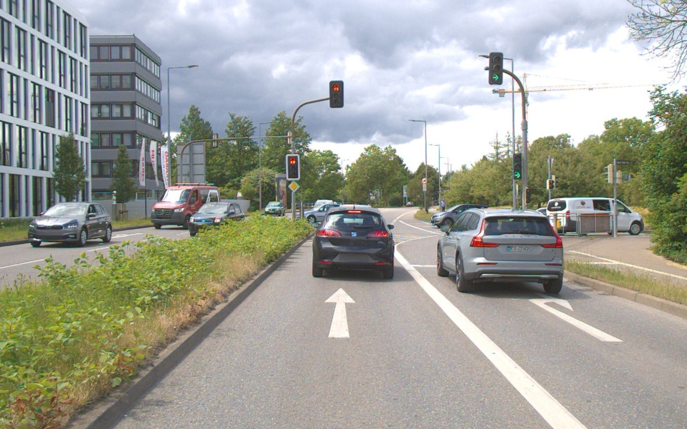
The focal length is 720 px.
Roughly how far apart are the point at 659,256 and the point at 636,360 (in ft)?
57.0

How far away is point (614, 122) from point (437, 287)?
237ft

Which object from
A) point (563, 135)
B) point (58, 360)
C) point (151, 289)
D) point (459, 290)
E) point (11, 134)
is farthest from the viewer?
point (563, 135)

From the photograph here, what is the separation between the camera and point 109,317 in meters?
6.46

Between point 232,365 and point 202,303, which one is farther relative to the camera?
point 202,303

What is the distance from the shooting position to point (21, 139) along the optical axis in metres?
54.4

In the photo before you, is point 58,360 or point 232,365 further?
point 232,365

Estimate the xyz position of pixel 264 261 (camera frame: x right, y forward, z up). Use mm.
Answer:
(-1750, 15966, -986)

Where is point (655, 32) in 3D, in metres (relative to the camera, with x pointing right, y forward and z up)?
(8.23, 18.81, 4.56)

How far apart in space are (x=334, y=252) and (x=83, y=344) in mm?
9181

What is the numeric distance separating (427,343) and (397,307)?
2.90 m

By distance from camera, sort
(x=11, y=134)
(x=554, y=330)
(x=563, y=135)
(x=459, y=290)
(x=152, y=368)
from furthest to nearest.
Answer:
(x=563, y=135), (x=11, y=134), (x=459, y=290), (x=554, y=330), (x=152, y=368)

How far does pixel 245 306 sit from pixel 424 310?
2697mm

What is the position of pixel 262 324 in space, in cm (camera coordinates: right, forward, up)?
(-105, 933, -136)

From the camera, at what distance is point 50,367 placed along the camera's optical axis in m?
5.23

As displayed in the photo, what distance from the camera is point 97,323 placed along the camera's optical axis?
262 inches

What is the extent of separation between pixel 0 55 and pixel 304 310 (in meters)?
47.9

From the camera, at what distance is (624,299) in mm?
12167

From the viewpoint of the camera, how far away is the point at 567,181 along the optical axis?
5824cm

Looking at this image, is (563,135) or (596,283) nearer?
(596,283)

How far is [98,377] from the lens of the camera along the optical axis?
520cm

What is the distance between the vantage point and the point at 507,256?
39.5 feet

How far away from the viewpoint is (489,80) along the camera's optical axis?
22928 mm
